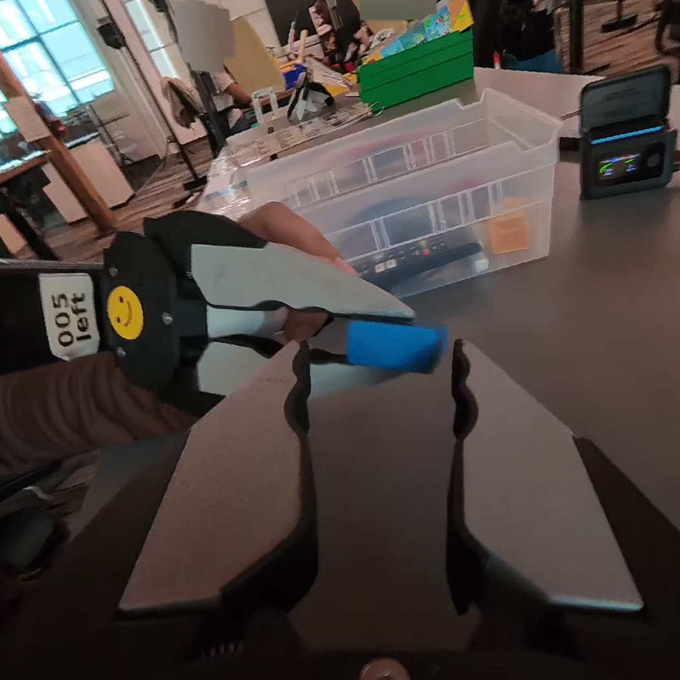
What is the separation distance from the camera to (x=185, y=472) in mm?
84

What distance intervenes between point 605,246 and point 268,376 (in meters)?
0.349

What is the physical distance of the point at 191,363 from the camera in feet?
0.720

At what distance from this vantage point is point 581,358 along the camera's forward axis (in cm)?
26.3

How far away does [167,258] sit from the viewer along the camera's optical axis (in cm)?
20.9

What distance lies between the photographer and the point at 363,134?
507mm

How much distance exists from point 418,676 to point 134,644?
37 mm

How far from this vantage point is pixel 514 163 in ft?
1.062

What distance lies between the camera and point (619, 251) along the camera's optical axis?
13.52 inches

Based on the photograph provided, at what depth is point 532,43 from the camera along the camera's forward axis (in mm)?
3844

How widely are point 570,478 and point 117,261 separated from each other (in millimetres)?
219

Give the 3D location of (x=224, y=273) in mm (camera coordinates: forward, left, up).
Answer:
(195, 48, 26)

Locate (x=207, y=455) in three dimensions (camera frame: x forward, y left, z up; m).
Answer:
(0.088, 0.026, -0.023)

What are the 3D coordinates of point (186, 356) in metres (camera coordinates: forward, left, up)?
(0.217, 0.072, -0.010)

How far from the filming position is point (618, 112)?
421 mm
